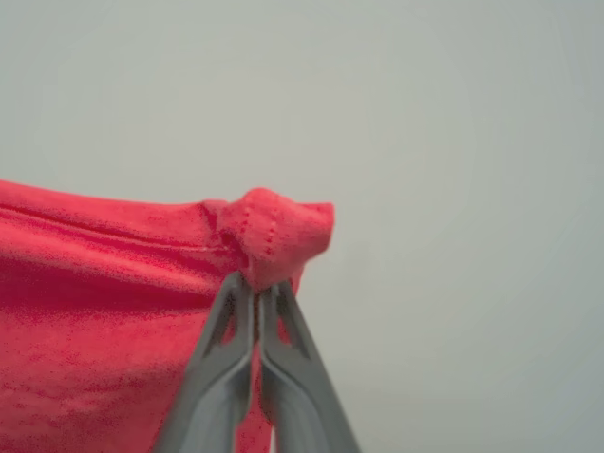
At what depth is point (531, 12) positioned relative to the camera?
1.379ft

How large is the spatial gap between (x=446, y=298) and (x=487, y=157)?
0.15m

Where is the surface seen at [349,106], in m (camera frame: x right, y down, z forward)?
(0.044, -0.116, 0.465)

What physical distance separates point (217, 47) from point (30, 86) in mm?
228

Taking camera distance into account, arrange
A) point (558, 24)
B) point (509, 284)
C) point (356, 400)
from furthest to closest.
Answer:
1. point (356, 400)
2. point (509, 284)
3. point (558, 24)

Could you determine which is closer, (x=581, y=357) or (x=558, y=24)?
(x=558, y=24)

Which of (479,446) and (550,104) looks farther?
(479,446)

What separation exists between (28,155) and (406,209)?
44.1 centimetres

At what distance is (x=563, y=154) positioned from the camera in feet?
1.48

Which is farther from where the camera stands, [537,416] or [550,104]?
[537,416]

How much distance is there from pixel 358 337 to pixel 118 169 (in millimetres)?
339

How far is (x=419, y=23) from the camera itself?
0.43 meters

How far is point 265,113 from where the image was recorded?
1.563 ft

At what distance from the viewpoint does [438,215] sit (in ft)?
1.59

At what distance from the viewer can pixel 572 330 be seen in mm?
510

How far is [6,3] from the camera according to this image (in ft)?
1.55

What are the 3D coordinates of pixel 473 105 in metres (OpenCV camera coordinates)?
(0.154, -0.110, 0.450)

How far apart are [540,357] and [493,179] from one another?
0.21 m

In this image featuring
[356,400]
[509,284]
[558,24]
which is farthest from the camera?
[356,400]

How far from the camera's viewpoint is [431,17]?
0.43 metres

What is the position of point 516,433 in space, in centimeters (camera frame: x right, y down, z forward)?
(24.7, 24.1, 56.4)

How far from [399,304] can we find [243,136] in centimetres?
24.9

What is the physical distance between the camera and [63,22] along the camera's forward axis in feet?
1.54
